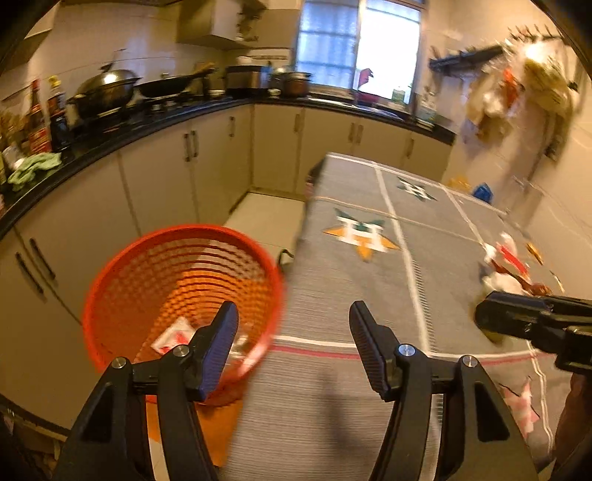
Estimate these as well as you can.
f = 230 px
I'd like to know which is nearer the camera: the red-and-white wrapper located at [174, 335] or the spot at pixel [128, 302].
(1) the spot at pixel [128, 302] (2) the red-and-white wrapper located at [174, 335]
1

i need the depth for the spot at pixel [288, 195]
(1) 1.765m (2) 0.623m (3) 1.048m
1

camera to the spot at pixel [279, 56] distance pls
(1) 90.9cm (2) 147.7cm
2

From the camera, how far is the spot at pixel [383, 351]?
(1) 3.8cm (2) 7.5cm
2

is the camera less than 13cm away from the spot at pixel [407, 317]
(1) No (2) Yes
1

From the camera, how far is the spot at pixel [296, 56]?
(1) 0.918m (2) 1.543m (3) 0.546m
2

